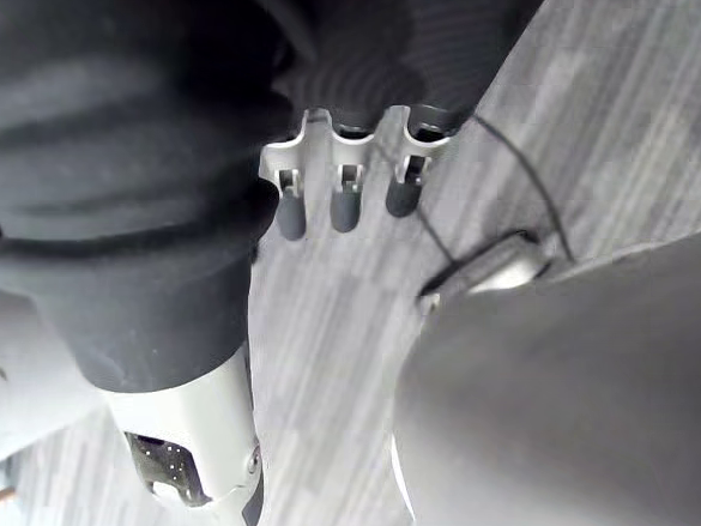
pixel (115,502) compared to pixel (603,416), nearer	Pixel (603,416)
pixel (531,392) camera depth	12.2 cm
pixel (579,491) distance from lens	9.1 cm
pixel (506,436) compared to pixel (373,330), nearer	Pixel (506,436)
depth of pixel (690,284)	10.8 cm
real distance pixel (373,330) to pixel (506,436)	56.1 cm
